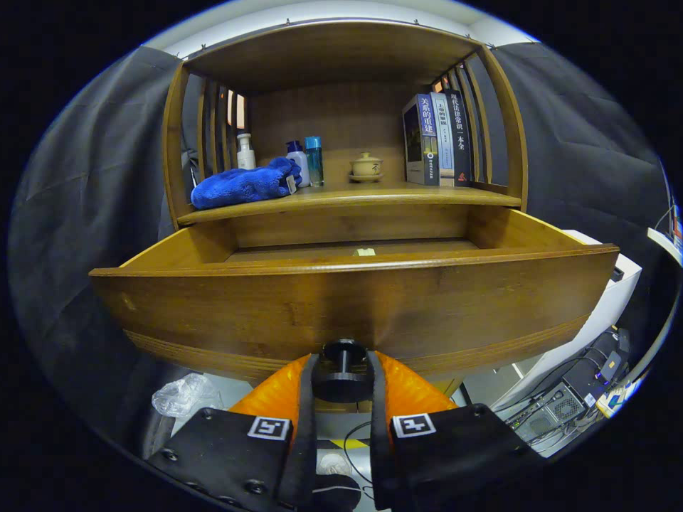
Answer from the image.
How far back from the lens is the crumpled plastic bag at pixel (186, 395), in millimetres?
About 646 millimeters
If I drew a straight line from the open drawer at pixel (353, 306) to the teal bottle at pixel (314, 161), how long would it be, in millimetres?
About 499 millimeters
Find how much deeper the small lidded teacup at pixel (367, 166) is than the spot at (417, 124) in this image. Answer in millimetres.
About 112 millimeters
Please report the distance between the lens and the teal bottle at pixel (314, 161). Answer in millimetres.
About 529 millimeters
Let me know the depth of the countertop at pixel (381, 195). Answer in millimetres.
About 299 millimeters
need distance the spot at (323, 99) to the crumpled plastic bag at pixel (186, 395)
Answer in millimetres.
About 1345 millimeters
